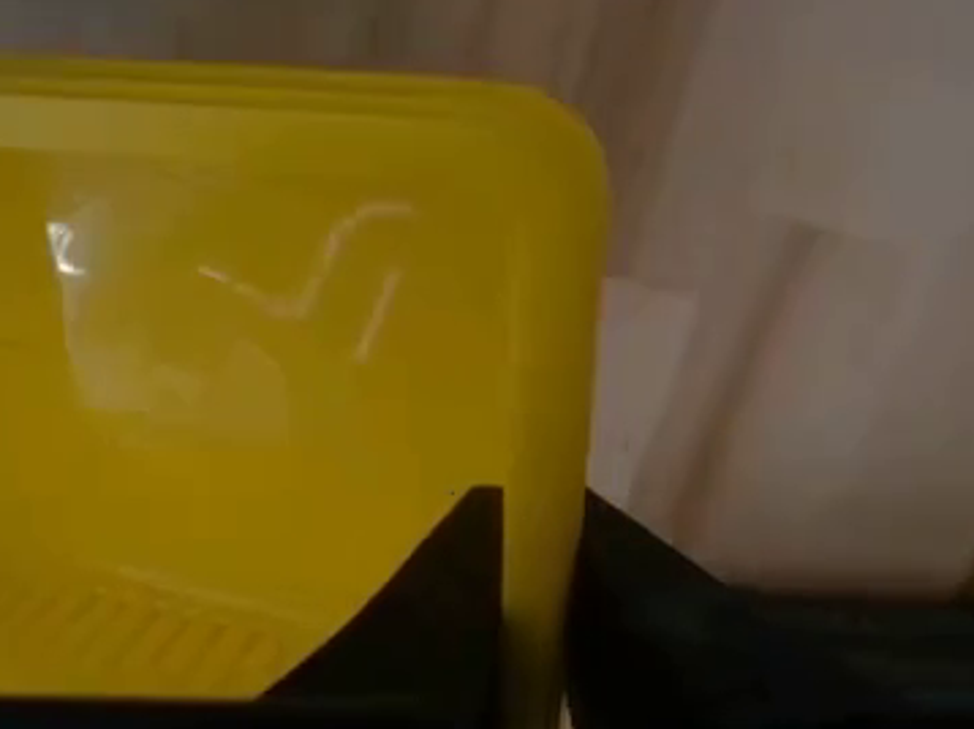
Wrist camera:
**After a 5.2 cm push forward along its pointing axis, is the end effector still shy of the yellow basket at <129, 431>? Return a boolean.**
true

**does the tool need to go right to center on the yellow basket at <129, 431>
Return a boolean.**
false

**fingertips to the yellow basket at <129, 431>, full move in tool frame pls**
left by 8.5 cm; down by 2.3 cm; forward by 8.6 cm

